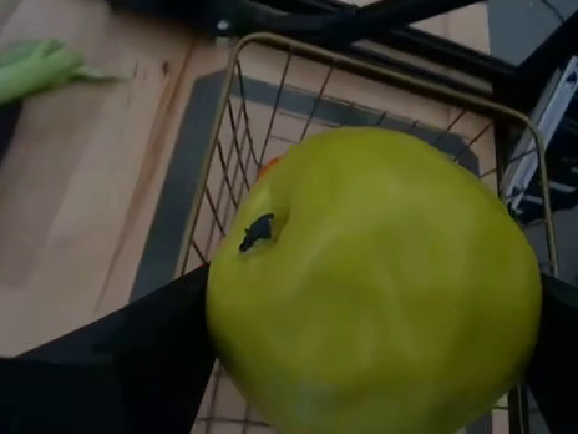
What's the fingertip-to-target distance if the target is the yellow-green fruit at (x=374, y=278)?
Around 0.038 metres, I'd say.
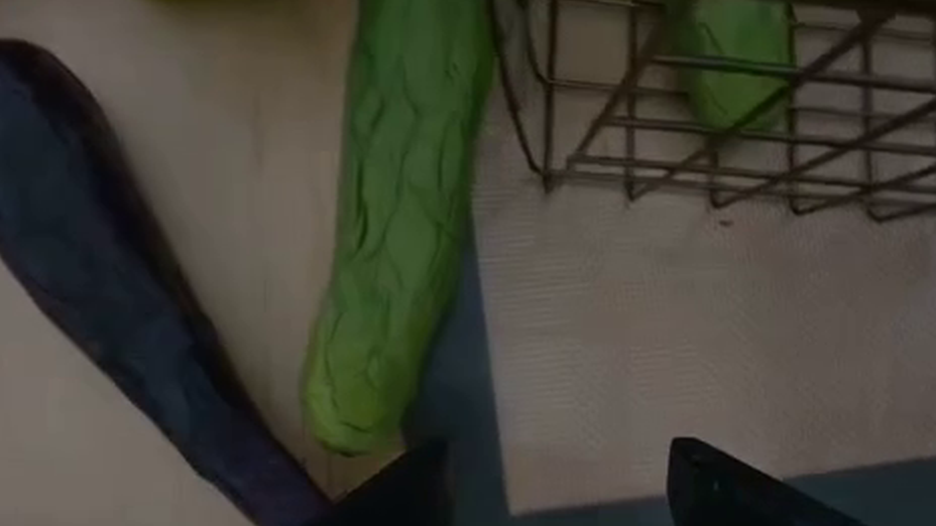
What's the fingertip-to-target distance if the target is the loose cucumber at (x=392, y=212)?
Around 0.081 metres, I'd say.
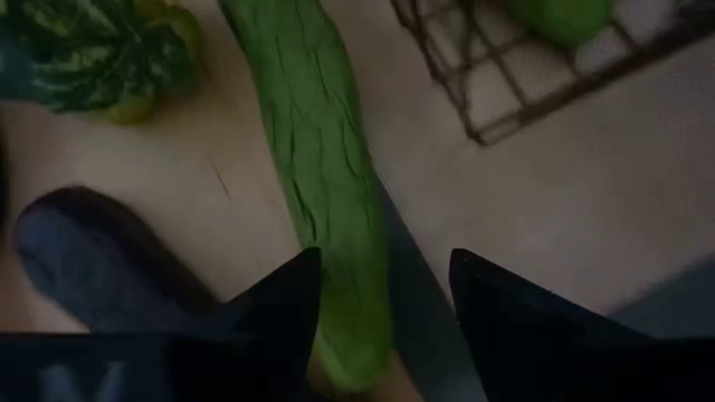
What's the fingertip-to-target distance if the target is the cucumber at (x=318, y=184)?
Around 0.037 metres, I'd say.
